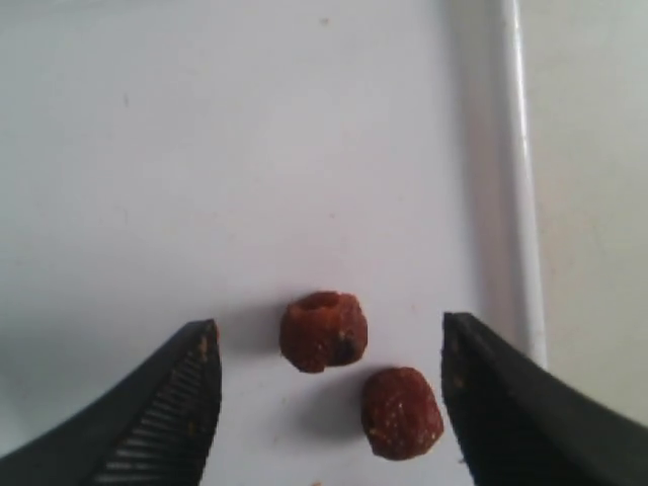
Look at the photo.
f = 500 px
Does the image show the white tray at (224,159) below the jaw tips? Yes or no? No.
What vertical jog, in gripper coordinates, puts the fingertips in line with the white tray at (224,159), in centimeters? up by 4
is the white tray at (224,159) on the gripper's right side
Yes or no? No.
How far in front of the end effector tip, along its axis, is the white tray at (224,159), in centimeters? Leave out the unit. 5
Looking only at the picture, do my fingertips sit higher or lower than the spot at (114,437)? Higher.
